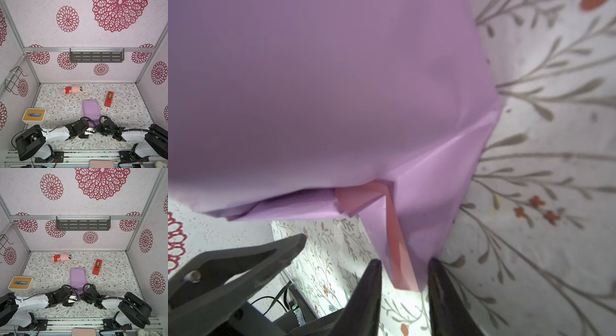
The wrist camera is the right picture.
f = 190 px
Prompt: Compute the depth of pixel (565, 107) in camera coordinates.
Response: 47 millimetres

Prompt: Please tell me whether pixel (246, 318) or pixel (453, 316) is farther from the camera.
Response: pixel (246, 318)

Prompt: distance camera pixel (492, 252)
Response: 71 millimetres

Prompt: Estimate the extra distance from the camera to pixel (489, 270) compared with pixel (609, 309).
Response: 26 millimetres

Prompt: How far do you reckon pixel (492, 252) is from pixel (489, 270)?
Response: 8 millimetres

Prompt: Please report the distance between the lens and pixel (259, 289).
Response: 111 millimetres

